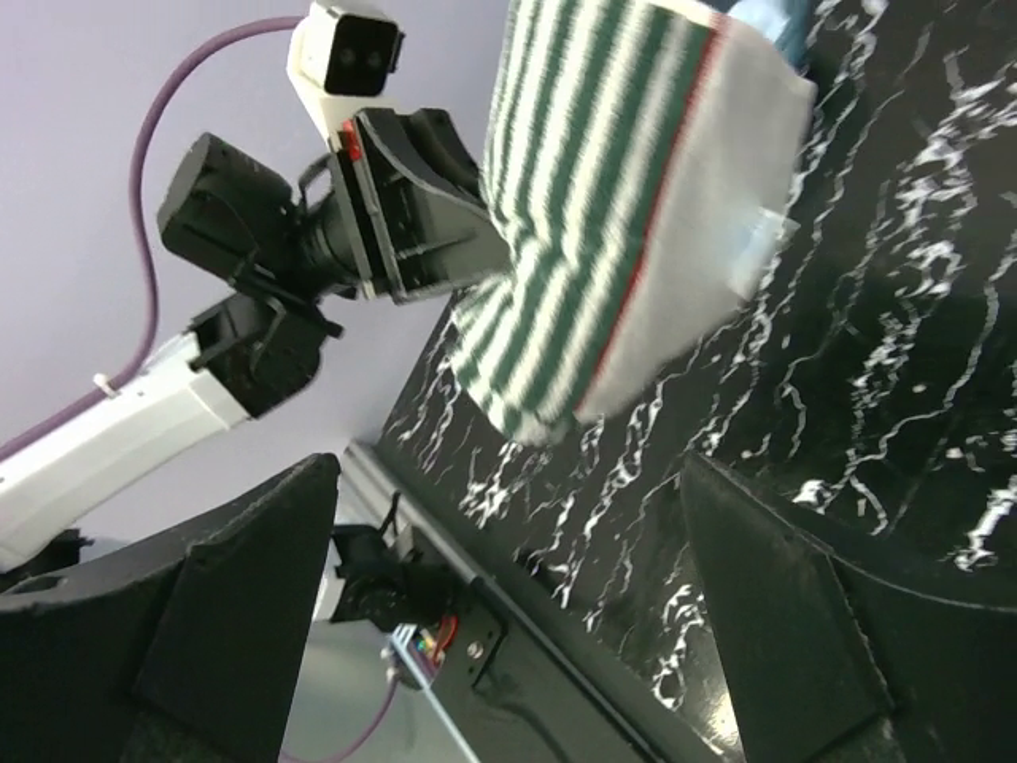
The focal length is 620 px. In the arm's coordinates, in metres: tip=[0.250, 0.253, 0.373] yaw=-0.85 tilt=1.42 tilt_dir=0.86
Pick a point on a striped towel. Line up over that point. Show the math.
Striped towel: at (647, 126)
Going straight down, the gripper lands at: (904, 623)
Gap right in the image ≈ 0.030 m (measured in the arm's xy plane; from this camera angle, the point appears left of the landing spot)
Gap up in the image ≈ 0.134 m
Image right, in the arm's axes = (cos(yaw), sin(yaw)) = (cos(-0.85), sin(-0.85)) = (0.660, -0.751)
Image up, in the arm's axes = (-sin(yaw), cos(yaw)) = (0.751, 0.660)
Move = gap right × image right + gap up × image up = 0.030 × (0.660, -0.751) + 0.134 × (0.751, 0.660) = (0.120, 0.066) m
New position = tip + move = (0.250, 0.253) + (0.120, 0.066) = (0.370, 0.319) m
Distance to move = √(0.120² + 0.066²) = 0.137 m
Lined up to begin with (within 0.02 m)? 0.137 ≥ 0.02, so no
